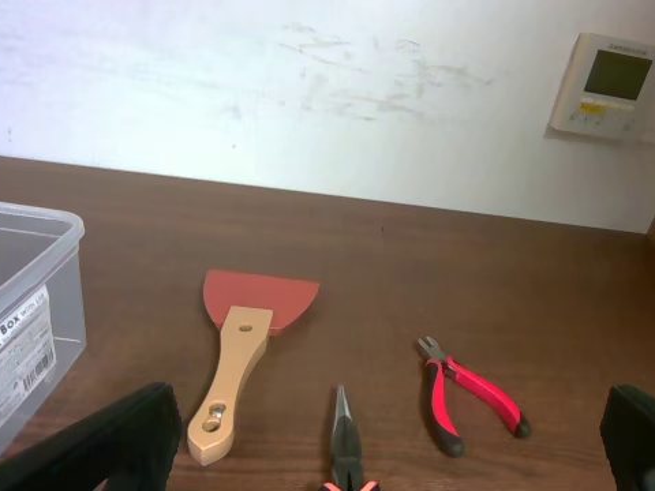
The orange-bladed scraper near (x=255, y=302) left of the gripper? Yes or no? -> yes
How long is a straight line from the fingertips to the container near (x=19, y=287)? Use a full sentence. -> From the fingertips, the distance to the container near (x=19, y=287) comes to 8.9 inches.
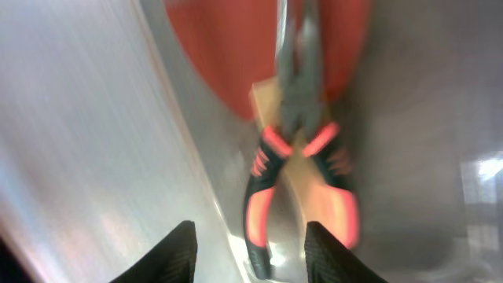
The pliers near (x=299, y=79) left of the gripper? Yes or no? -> no
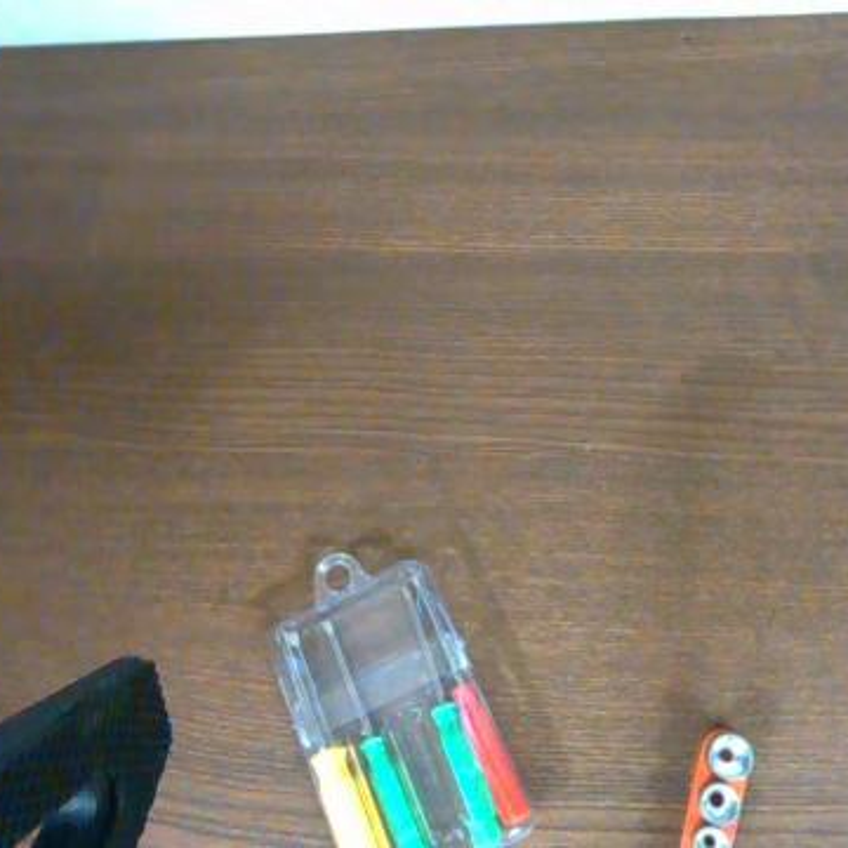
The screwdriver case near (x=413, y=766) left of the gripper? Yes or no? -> yes
